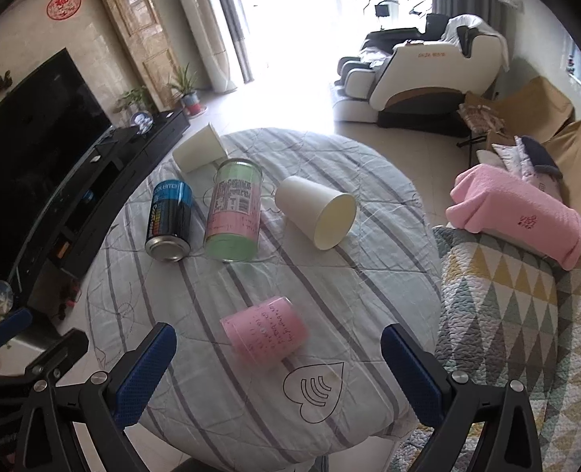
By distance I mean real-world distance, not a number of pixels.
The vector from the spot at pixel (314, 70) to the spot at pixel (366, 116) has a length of 1309 millimetres.
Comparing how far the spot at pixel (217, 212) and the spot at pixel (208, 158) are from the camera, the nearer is the spot at pixel (217, 212).
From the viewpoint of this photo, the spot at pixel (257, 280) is 294 millimetres away.
